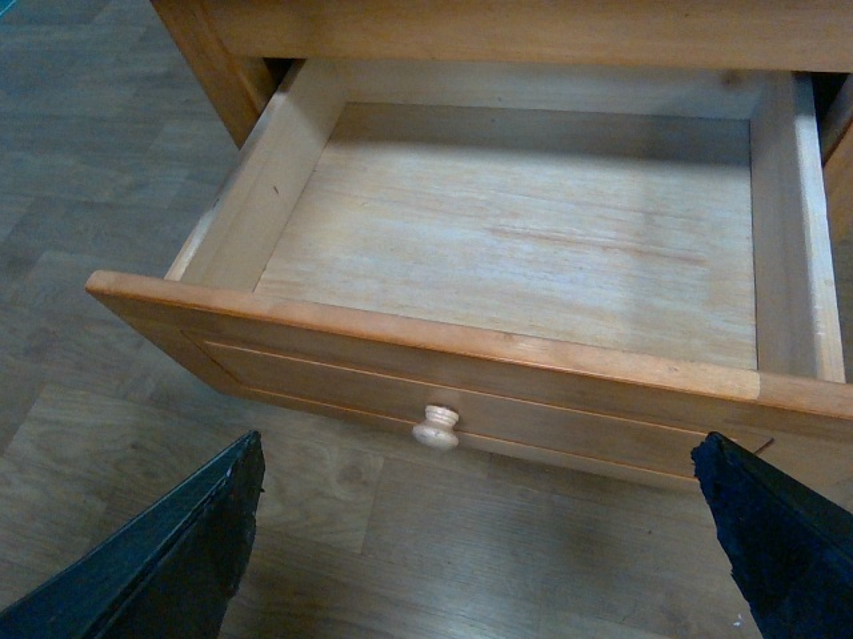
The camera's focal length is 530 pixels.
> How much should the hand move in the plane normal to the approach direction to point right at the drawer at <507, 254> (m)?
right 0.046, then down 0.072
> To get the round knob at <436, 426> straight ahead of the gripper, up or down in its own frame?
down
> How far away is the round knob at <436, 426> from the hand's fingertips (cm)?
17.8
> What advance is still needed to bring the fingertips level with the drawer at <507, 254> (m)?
0.268
